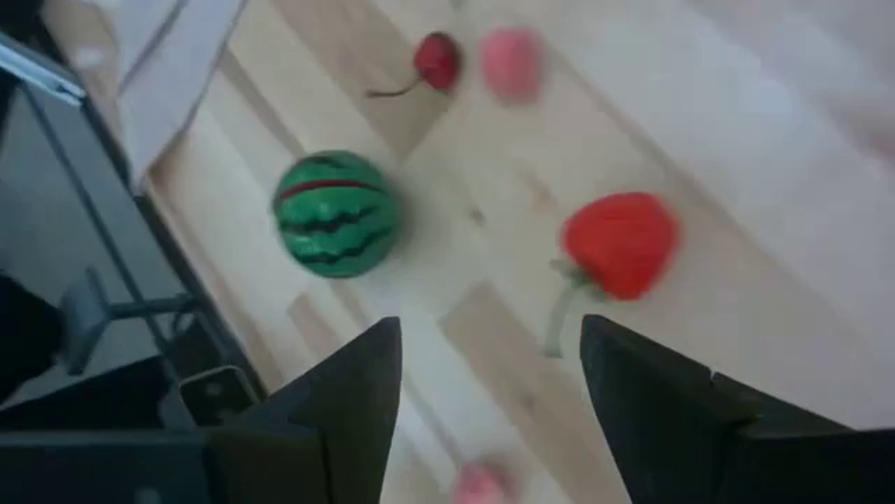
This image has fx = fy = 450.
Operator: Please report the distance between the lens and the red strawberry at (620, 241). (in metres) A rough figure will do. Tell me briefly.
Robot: The red strawberry at (620, 241) has a depth from the camera of 0.16 m.
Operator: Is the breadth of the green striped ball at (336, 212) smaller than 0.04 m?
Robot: No.
